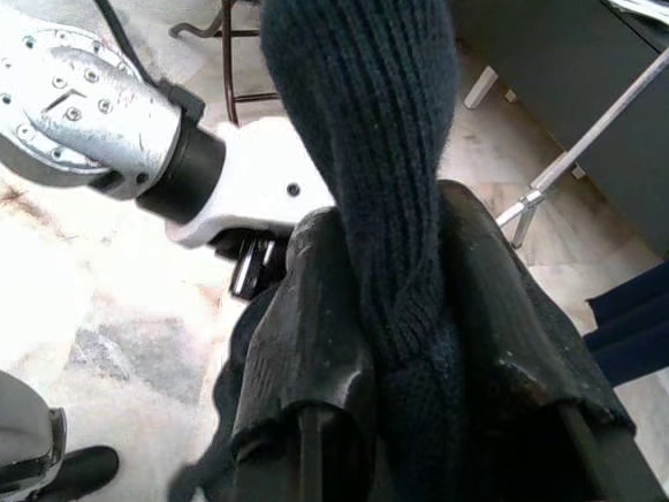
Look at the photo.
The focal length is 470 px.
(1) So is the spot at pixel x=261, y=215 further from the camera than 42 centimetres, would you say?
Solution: no
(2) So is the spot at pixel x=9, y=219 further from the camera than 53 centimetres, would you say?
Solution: yes
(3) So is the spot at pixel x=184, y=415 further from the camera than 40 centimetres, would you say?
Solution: yes
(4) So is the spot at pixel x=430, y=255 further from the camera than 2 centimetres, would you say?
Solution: yes
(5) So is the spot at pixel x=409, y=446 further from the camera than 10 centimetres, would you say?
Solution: no
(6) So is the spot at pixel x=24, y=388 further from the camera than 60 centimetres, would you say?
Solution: no
